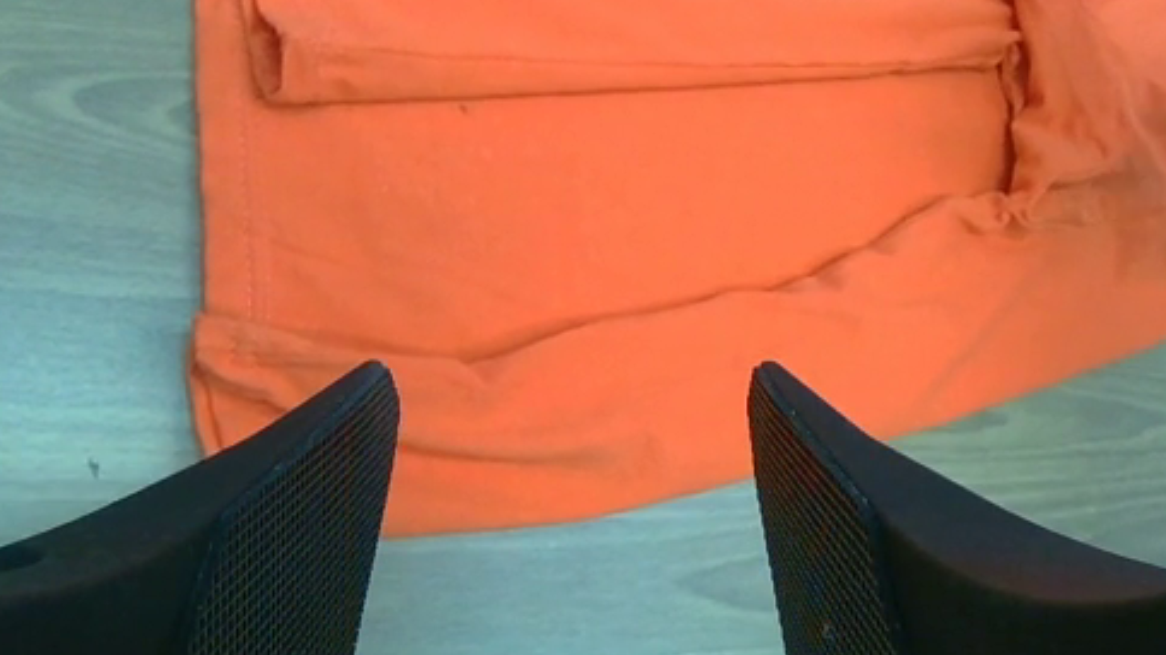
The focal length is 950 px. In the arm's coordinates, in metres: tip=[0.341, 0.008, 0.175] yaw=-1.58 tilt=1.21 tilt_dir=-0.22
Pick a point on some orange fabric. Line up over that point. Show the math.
Orange fabric: at (581, 131)
Where the gripper would land: (330, 445)
Offset right in the image ~ 0.085 m
Offset up in the image ~ 0.120 m
Image right, in the arm's axes = (cos(yaw), sin(yaw)) = (cos(-1.58), sin(-1.58)) = (-0.009, -1.000)
Image up, in the arm's axes = (-sin(yaw), cos(yaw)) = (1.000, -0.009)
Move = offset right * image right + offset up * image up = 0.085 * (-0.009, -1.000) + 0.120 * (1.000, -0.009) = (0.119, -0.086) m
Goal = tip + move = (0.341, 0.008) + (0.119, -0.086) = (0.460, -0.078) m
Length of the move = sqrt(0.119**2 + (-0.086)**2) = 0.147 m
Lined up before moving (within 0.02 m)? 0.147 >= 0.02, so no
